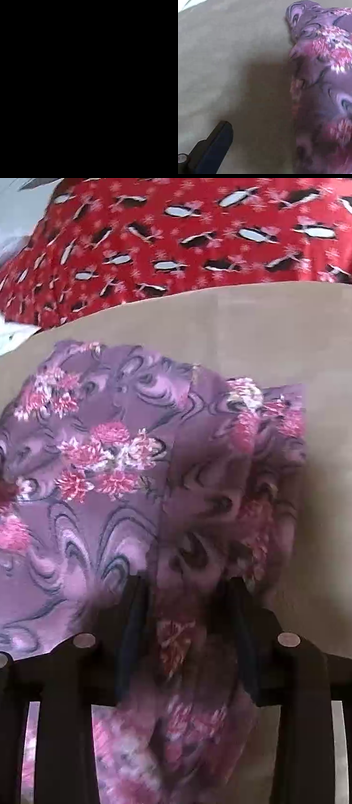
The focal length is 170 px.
How far does the point at <222, 133> lie from the point of view of this shot, in m? Leave out the unit. 0.101
Can you tell how far the point at <200, 81> is from the camera, in m? Leave out the unit. 0.238
Depth-wise, the point at <310, 146> or the point at <286, 128>: which comes first? point at <310, 146>
